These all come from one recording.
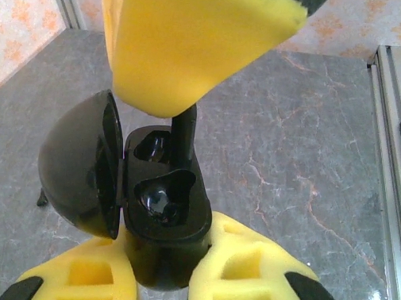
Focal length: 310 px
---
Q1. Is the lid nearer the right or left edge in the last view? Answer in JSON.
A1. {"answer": "left"}

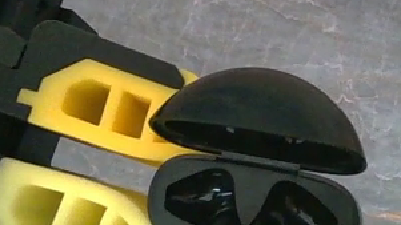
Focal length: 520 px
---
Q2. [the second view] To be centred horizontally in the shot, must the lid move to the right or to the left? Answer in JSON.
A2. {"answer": "left"}

